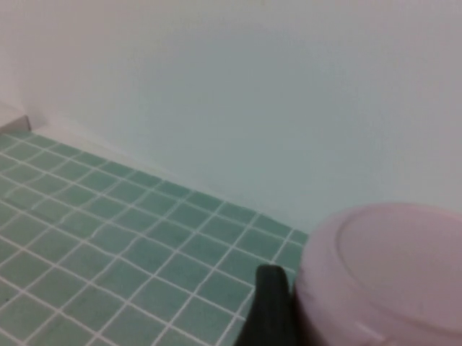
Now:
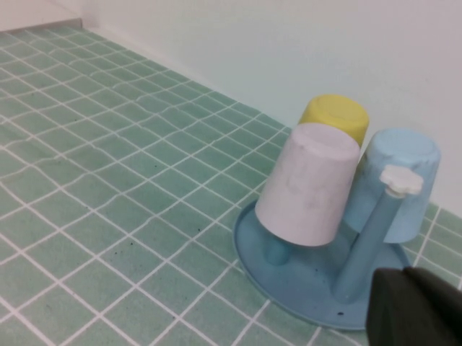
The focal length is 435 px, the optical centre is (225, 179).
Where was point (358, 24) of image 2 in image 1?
[364, 105]
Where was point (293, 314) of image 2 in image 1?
out of view
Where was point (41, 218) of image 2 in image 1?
out of view
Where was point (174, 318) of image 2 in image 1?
out of view
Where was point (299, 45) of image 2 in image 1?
[288, 135]
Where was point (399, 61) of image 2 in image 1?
[434, 150]
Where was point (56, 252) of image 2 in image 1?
out of view
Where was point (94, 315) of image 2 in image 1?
out of view
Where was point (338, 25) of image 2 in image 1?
[336, 108]
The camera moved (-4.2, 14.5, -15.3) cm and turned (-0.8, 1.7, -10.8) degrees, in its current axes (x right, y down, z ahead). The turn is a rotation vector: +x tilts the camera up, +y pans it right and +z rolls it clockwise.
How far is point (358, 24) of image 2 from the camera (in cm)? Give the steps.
Match in image 1: (364, 105)
Lens distortion: small
Corrected for the turn = (364, 105) rotated by (0.8, -1.7, 10.8) degrees = (362, 125)
Disparity in y = 125 - 24 = 101 px
Pixels from centre = 125 - 179 = -54 px
Depth = (focal length * move down - pixels from centre * move ahead) / disparity = (435 * 14.5 - (-54) * (-15.3)) / 101 = (6307.5 - 826.2) / 101 = 5481.3 / 101 = 54.3 cm
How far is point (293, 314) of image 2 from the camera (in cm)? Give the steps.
Match in image 1: out of view, so can't triangulate
Estimated depth ~ 36.4 cm
